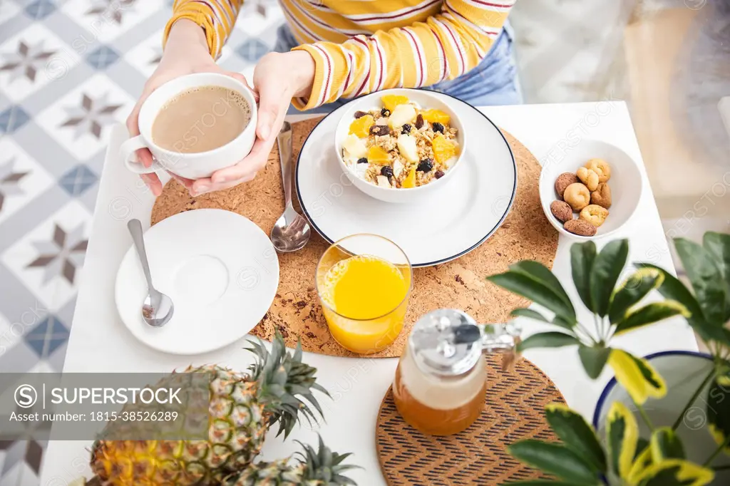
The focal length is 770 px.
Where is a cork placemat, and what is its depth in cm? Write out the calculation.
Location: (426, 281)
Edge pixels: (152, 223), (552, 264)
Size in the image = sqrt((552 - 152)^2 + (264 - 223)^2) = 402 px
Real size ≈ 42.0 cm
Depth = focal length * real size / size in the image = 770 * 42.0 / 402 = 80.4 cm
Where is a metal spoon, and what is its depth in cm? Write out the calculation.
Location: (291, 219)
Edge pixels: (284, 122), (291, 250)
Size in the image = sqrt((291 - 284)^2 + (250 - 122)^2) = 128 px
Real size ≈ 13.7 cm
Depth = focal length * real size / size in the image = 770 * 13.7 / 128 = 82.4 cm
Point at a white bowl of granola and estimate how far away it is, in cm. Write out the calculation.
Location: (399, 145)
Edge pixels: (335, 143), (465, 146)
Size in the image = sqrt((465 - 335)^2 + (146 - 143)^2) = 130 px
Real size ≈ 13.7 cm
Depth = focal length * real size / size in the image = 770 * 13.7 / 130 = 81.1 cm
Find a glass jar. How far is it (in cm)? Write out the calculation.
Location: (447, 370)
Edge pixels: (415, 427), (475, 322)
Size in the image = sqrt((475 - 415)^2 + (427 - 322)^2) = 121 px
Real size ≈ 9.9 cm
Depth = focal length * real size / size in the image = 770 * 9.9 / 121 = 63.0 cm
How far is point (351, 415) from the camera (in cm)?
72.6
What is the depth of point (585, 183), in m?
0.816
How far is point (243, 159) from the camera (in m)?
0.759
